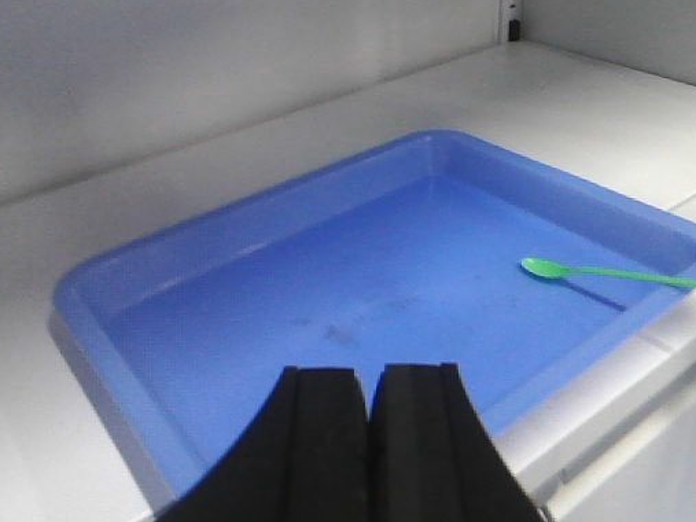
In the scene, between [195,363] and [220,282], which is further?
[220,282]

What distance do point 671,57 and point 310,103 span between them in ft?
1.205

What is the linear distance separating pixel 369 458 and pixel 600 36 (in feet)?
2.441

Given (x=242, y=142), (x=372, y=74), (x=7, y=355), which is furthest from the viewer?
(x=372, y=74)

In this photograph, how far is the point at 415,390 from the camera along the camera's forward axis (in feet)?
0.345

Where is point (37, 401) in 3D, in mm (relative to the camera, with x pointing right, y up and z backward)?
(-162, -73, -364)

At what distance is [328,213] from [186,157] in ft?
0.592

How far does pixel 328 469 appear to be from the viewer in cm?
8.7

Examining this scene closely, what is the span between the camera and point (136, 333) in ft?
1.313

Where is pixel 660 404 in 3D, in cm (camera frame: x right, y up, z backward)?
(18.5, -8.5, -40.1)

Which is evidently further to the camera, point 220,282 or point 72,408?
point 220,282

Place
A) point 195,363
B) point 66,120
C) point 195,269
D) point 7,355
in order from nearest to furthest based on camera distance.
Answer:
1. point 195,363
2. point 7,355
3. point 195,269
4. point 66,120

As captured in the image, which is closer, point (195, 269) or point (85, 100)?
point (195, 269)

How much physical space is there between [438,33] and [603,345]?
0.528m

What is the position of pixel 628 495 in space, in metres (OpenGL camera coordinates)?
(0.170, -0.142, -0.413)

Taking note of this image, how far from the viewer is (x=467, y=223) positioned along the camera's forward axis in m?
0.474

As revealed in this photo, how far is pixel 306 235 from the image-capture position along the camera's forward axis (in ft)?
1.563

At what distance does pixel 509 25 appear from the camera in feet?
2.627

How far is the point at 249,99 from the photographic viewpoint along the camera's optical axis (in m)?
0.654

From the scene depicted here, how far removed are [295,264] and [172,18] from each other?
0.271 m

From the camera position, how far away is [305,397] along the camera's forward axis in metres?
0.104

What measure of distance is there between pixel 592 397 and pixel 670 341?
66mm

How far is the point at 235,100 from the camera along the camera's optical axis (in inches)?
25.45
